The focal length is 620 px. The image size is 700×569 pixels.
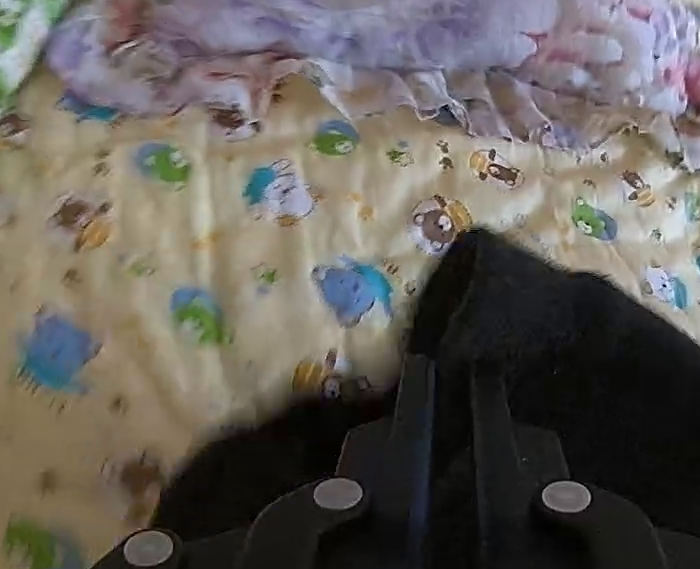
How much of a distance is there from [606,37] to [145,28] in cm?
28.5

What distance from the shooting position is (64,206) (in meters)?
0.25

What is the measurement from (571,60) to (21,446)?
0.36m

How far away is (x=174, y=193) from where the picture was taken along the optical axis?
269mm

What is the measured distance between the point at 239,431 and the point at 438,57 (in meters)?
0.24

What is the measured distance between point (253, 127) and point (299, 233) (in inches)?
2.48

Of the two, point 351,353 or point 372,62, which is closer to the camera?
point 351,353

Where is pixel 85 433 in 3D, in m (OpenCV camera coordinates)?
(-0.097, 0.055, 0.206)

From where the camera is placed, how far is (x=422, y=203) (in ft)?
0.97

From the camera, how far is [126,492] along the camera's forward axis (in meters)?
0.20

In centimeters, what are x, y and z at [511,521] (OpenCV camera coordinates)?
(2.0, 3.2, 7.5)

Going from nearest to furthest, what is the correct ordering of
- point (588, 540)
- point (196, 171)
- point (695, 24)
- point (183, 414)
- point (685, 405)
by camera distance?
point (588, 540)
point (685, 405)
point (183, 414)
point (196, 171)
point (695, 24)

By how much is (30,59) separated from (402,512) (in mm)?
287

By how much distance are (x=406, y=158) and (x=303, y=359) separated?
121mm

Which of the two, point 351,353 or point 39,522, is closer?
point 39,522

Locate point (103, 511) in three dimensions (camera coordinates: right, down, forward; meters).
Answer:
(-0.087, 0.079, 0.193)

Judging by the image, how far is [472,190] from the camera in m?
0.31

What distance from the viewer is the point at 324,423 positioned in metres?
0.22

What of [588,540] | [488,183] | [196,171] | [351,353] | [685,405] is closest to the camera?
[588,540]

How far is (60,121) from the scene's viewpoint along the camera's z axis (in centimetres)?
27.8

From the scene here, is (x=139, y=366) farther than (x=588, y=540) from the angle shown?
Yes

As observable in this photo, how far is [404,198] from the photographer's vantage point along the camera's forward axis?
295mm

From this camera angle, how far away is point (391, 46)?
33.1cm
